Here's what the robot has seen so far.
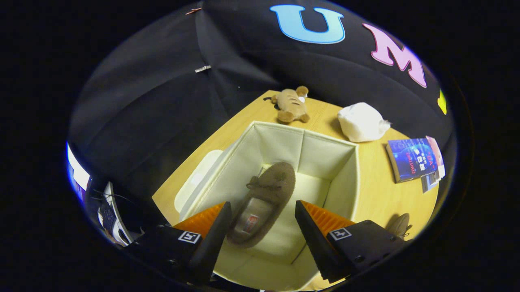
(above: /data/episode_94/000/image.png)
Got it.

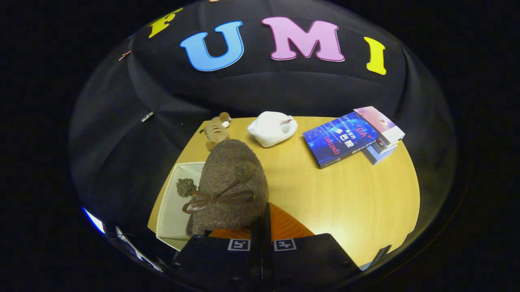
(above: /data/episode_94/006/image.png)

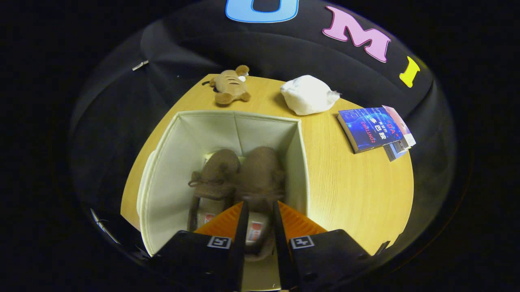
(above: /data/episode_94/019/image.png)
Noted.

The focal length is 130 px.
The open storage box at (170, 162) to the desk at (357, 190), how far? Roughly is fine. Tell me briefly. Estimated: 44 centimeters.
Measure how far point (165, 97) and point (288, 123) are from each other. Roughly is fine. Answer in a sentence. It comes to 83 centimeters.
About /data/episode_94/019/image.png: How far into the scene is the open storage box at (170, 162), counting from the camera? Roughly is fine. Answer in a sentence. I'd estimate 17 centimeters.
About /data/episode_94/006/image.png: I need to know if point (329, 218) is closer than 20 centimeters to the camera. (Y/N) N.
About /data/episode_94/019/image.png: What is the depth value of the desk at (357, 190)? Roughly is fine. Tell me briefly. Roughly 29 centimeters.
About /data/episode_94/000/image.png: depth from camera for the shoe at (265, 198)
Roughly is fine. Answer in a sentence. The camera is 23 centimeters from the shoe at (265, 198).
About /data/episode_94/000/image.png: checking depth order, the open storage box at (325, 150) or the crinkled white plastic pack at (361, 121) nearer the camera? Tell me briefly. Looks like the open storage box.
